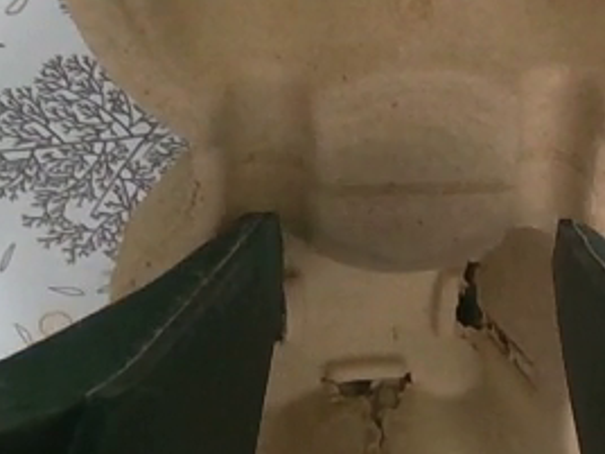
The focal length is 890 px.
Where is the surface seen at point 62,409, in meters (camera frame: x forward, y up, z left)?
(0.074, -0.014, 0.018)

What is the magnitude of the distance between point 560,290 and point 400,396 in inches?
3.27

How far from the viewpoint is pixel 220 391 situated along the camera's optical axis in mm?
108

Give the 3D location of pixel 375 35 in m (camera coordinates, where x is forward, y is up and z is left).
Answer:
(0.145, 0.032, -0.012)

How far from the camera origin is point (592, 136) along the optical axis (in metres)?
0.14

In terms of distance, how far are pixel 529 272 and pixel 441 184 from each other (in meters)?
0.03

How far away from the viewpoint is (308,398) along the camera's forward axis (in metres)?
0.21

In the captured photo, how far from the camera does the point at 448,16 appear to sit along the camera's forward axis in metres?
0.15

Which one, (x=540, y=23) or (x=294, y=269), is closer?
(x=540, y=23)

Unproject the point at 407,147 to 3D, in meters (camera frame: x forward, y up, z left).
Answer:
(0.143, 0.013, -0.017)

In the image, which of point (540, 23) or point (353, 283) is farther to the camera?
point (353, 283)

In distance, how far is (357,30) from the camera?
0.479 ft

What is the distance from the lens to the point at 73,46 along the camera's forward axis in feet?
0.67

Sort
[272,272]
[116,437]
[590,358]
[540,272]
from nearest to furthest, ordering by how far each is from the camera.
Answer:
1. [116,437]
2. [590,358]
3. [272,272]
4. [540,272]

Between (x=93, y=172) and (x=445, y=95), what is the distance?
0.11 m

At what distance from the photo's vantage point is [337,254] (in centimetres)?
15.6

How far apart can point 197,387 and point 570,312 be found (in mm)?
57

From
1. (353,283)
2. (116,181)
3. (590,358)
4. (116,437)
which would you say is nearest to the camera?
(116,437)

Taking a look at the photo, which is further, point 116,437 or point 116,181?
point 116,181

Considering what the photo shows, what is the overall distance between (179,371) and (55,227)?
14.4 centimetres

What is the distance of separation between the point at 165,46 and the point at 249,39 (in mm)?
17

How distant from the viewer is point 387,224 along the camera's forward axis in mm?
152

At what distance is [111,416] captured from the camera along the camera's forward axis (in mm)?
75
